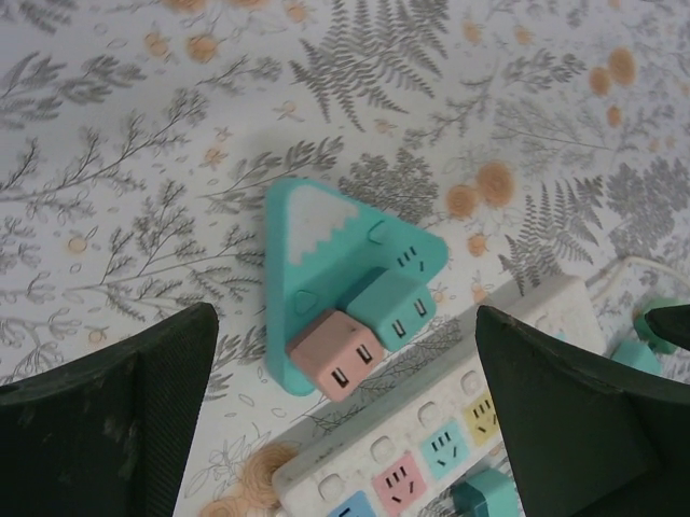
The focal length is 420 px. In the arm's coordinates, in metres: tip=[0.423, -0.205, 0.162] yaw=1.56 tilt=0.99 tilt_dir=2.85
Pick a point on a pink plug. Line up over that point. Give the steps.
Pink plug: pixel (336, 350)
Spot straight below the gripper: (271, 301)
Error right in the image ≈ 0.025 m
Error up in the image ≈ -0.025 m
Image right, in the arm's axes = (cos(yaw), sin(yaw)) = (cos(1.56), sin(1.56)) = (0.011, 1.000)
Image up, in the arm's axes = (-sin(yaw), cos(yaw)) = (-1.000, 0.011)
Move = error right × image right + error up × image up = 0.025 × (0.011, 1.000) + (-0.025) × (-1.000, 0.011) = (0.025, 0.025) m
New position = tip + move = (0.423, -0.205) + (0.025, 0.025) = (0.448, -0.180) m
Length of the move = √(0.025² + 0.025²) = 0.035 m
Lined up before moving (within 0.02 m)? 0.035 ≥ 0.02, so no
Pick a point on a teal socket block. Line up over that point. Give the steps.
Teal socket block: pixel (394, 306)
Spot straight below the gripper: (271, 301)
Error right in the image ≈ 0.058 m
Error up in the image ≈ -0.001 m
Image right, in the arm's axes = (cos(yaw), sin(yaw)) = (cos(1.56), sin(1.56)) = (0.011, 1.000)
Image up, in the arm's axes = (-sin(yaw), cos(yaw)) = (-1.000, 0.011)
Move = error right × image right + error up × image up = 0.058 × (0.011, 1.000) + (-0.001) × (-1.000, 0.011) = (0.002, 0.058) m
New position = tip + move = (0.423, -0.205) + (0.002, 0.058) = (0.425, -0.147) m
Length of the move = √(0.002² + 0.058²) = 0.058 m
Lined up before moving (within 0.02 m)? 0.058 ≥ 0.02, so no
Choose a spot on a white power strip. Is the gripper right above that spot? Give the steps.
White power strip: pixel (401, 451)
Spot straight below the gripper: (271, 301)
Error right in the image ≈ 0.094 m
Error up in the image ≈ -0.106 m
Image right, in the arm's axes = (cos(yaw), sin(yaw)) = (cos(1.56), sin(1.56)) = (0.011, 1.000)
Image up, in the arm's axes = (-sin(yaw), cos(yaw)) = (-1.000, 0.011)
Move = error right × image right + error up × image up = 0.094 × (0.011, 1.000) + (-0.106) × (-1.000, 0.011) = (0.107, 0.093) m
New position = tip + move = (0.423, -0.205) + (0.107, 0.093) = (0.530, -0.112) m
Length of the move = √(0.107² + 0.093²) = 0.142 m
Lined up (within 0.02 m)? 0.142 ≥ 0.02, so no
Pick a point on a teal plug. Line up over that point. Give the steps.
Teal plug: pixel (487, 494)
Spot straight below the gripper: (271, 301)
Error right in the image ≈ 0.176 m
Error up in the image ≈ -0.155 m
Image right, in the arm's axes = (cos(yaw), sin(yaw)) = (cos(1.56), sin(1.56)) = (0.011, 1.000)
Image up, in the arm's axes = (-sin(yaw), cos(yaw)) = (-1.000, 0.011)
Move = error right × image right + error up × image up = 0.176 × (0.011, 1.000) + (-0.155) × (-1.000, 0.011) = (0.157, 0.174) m
New position = tip + move = (0.423, -0.205) + (0.157, 0.174) = (0.580, -0.031) m
Length of the move = √(0.157² + 0.174²) = 0.234 m
Lined up before moving (within 0.02 m)? 0.234 ≥ 0.02, so no
